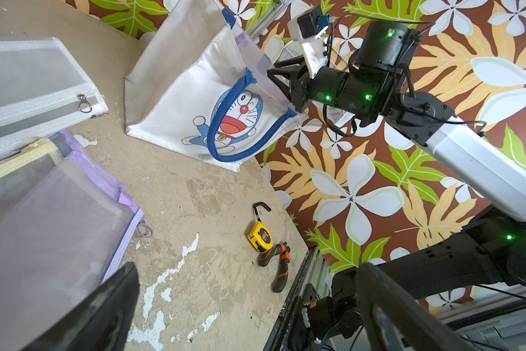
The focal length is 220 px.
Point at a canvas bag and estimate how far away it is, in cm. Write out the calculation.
Position in the image: (191, 88)
Opposite edges: (135, 137), (241, 56)
Span in the image = sqrt((241 - 135)^2 + (137 - 56)^2) = 133 px
True span ≈ 22.4 cm
Depth = focal length * true span / span in the image = 220 * 22.4 / 133 = 37.1 cm
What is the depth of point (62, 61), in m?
0.294
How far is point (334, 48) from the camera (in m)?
0.723
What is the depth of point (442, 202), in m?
0.604
